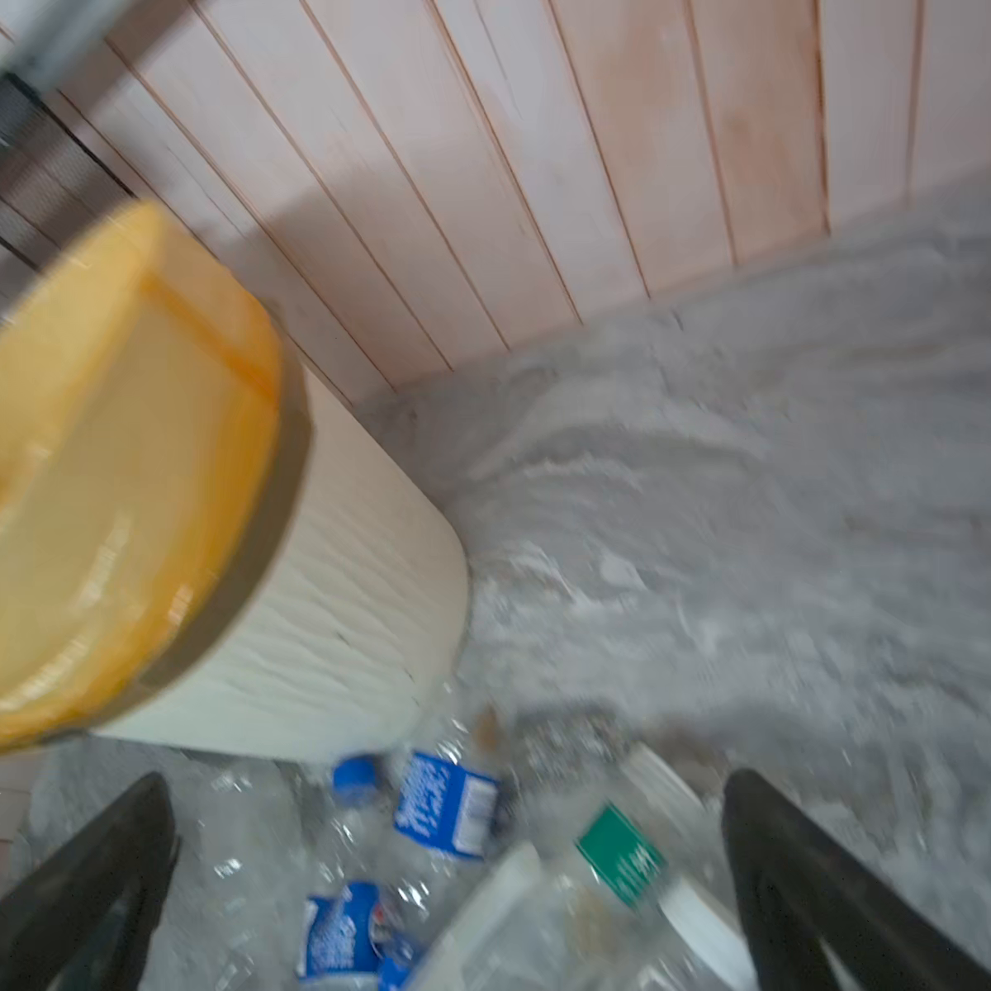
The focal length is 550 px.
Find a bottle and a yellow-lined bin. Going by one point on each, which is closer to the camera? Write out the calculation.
Bottle: at (431, 869), depth ≈ 30.3 cm
Yellow-lined bin: at (145, 552), depth ≈ 21.7 cm
Depths: 21.7 < 30.3
Closer: yellow-lined bin
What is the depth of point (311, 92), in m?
0.410
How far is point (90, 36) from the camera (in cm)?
36.1
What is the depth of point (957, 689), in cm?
26.1
